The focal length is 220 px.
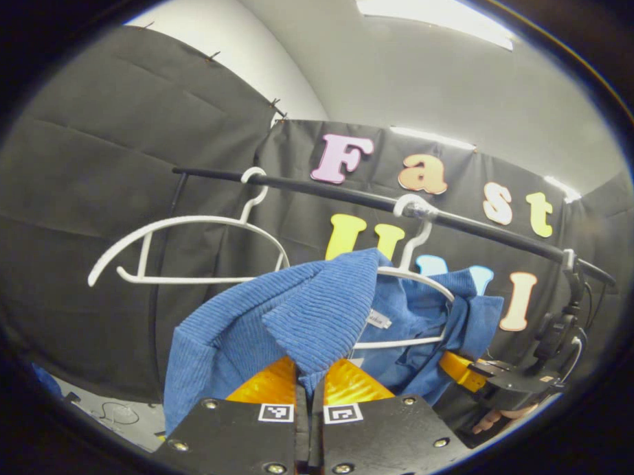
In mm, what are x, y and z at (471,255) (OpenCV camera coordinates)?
(659, 87, 761)

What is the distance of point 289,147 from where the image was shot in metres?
1.161

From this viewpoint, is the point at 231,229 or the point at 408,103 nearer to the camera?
the point at 231,229

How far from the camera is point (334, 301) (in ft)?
0.446

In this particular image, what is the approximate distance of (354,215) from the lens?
3.303 ft

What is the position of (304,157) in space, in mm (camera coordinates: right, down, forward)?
(-65, -501, 1133)

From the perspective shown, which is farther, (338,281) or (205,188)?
(205,188)

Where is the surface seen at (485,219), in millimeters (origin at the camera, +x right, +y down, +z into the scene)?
(775, -94, 778)

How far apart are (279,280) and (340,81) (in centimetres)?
286.7

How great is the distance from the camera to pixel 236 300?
0.532 feet

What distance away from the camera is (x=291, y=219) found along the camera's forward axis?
104.2 cm

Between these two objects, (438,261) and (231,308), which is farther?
(438,261)

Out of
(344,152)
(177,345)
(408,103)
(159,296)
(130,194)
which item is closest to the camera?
(177,345)

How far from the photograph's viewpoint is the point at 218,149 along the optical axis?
36.98 inches

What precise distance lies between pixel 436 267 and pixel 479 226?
0.702 m

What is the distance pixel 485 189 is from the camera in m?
0.816

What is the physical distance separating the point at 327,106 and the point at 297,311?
11.066 feet

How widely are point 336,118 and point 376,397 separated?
3.612 m

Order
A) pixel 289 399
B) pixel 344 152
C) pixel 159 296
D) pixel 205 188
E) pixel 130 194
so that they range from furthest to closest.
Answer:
pixel 344 152 → pixel 205 188 → pixel 159 296 → pixel 130 194 → pixel 289 399

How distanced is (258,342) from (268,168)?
1.116 m

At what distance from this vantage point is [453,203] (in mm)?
859

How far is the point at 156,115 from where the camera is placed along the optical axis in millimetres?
591

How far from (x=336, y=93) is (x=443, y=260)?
8.906ft
